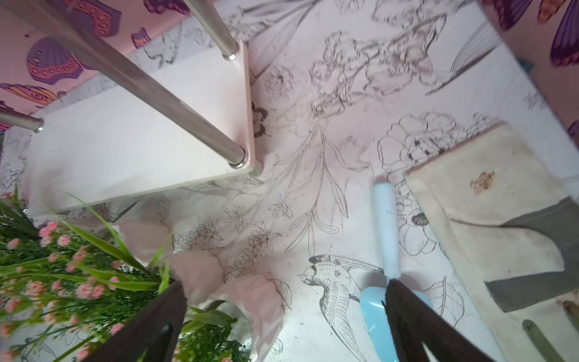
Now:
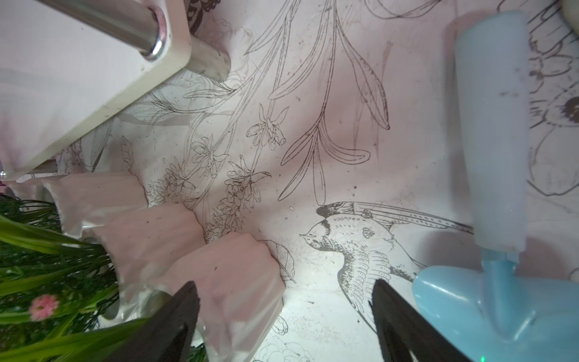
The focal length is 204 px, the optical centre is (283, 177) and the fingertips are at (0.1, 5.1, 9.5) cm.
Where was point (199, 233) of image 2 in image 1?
[221, 274]
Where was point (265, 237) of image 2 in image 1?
[273, 276]
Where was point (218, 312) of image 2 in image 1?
[256, 313]
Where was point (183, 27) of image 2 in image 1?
[254, 155]
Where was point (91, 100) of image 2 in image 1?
[176, 177]
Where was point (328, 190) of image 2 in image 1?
[316, 247]
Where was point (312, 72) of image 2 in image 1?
[311, 183]
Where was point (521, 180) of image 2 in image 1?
[397, 247]
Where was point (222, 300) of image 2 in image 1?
[257, 307]
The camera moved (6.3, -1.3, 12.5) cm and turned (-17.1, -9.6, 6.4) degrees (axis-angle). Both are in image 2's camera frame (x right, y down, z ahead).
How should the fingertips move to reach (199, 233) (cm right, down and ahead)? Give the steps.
Match in image 1: (221, 274)
Lens distortion: small
Without the rotation = (221, 274) rotated by (17.1, 9.6, -6.4) degrees = (267, 209)
Shift in x = 267 - 199 = 68 px
Pixels from centre = 267 - 283 = -16 px
Depth = (focal length * move right - pixels from centre * move ahead) / shift = (204 * 6.3 - (-16) * 12.5) / 68 = (1285.2 - (-200)) / 68 = 1485.2 / 68 = 21.8 cm
Right of the camera ≈ -9.1 cm
Down from the camera ≈ 5.6 cm
Offset = (right, down, depth) - fingertips = (-9.1, 5.6, 21.8) - (0.1, 5.1, 9.5) = (-9.2, 0.5, 12.3) cm
Is that point where the fingertips would close? no
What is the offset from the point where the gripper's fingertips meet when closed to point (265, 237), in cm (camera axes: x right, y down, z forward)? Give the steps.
Match in image 1: (273, 276)
Lens distortion: small
Without the rotation = (273, 276) rotated by (17.1, 9.6, -6.4) degrees = (314, 208)
Shift in x = 314 - 265 = 49 px
Pixels from centre = 314 - 283 = 31 px
Depth = (focal length * move right - pixels from centre * move ahead) / shift = (204 * 6.3 - 31 * 12.5) / 49 = (1285.2 - 387.5) / 49 = 897.7 / 49 = 18.3 cm
Right of the camera ≈ -1.7 cm
Down from the camera ≈ 5.0 cm
Offset = (right, down, depth) - fingertips = (-1.7, 5.0, 18.3) - (0.1, 5.1, 9.5) = (-1.8, -0.1, 8.8) cm
Is that point where the fingertips would close? no
